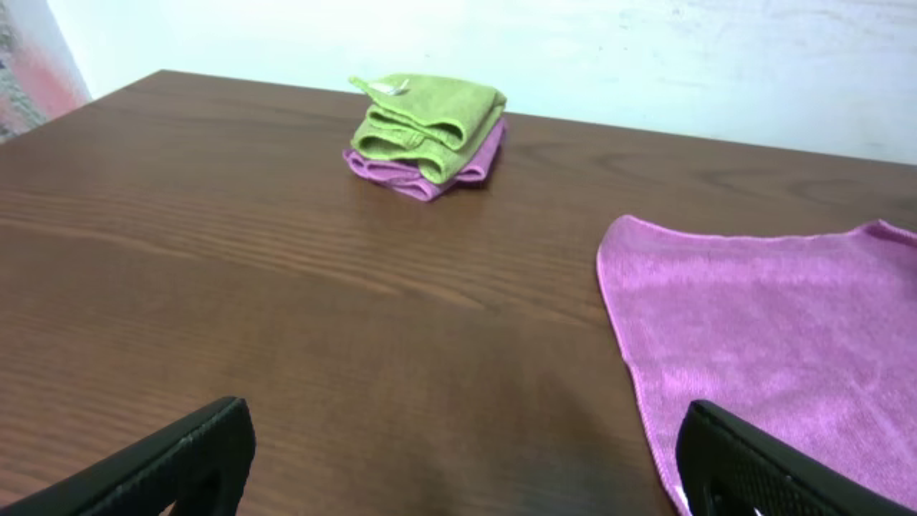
the small white tag located at (393,91) left-right relation to gripper - Left
required vertical fingertip shift to the small white tag located at (393,91), wrist frame - 2.1 centimeters up
end effector lateral offset to the cloth located at (765,323) - 22.0 centimeters right
approach-axis distance from the jaw tips to the small white tag located at (393,91) - 40.1 centimeters
